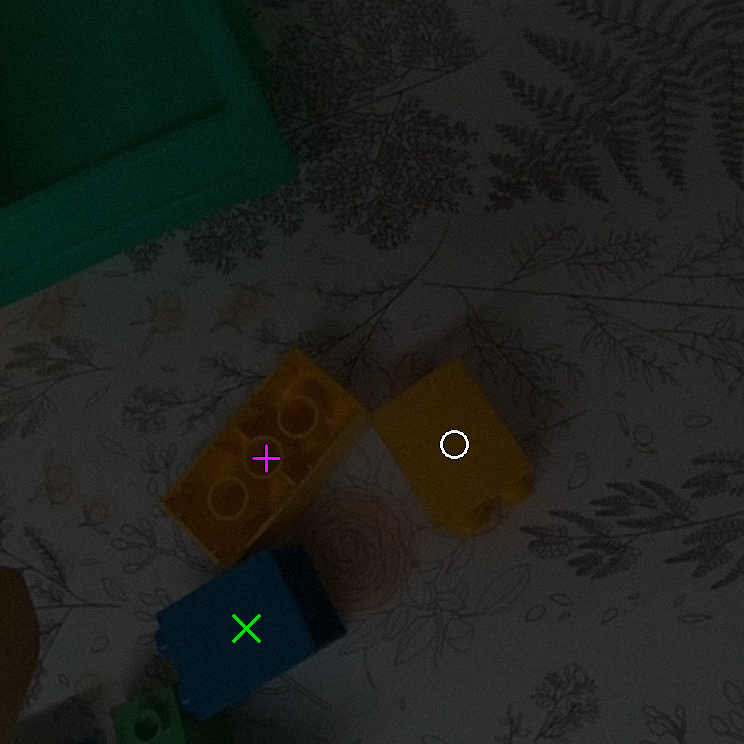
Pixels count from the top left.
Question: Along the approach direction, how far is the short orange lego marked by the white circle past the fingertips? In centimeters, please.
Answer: 10.9 cm

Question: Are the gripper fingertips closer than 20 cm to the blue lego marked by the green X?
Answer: Yes

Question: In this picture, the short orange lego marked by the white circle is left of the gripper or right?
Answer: Right

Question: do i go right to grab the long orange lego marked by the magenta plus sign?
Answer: No

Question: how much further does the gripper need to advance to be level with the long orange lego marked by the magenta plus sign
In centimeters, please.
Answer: 13.0 cm

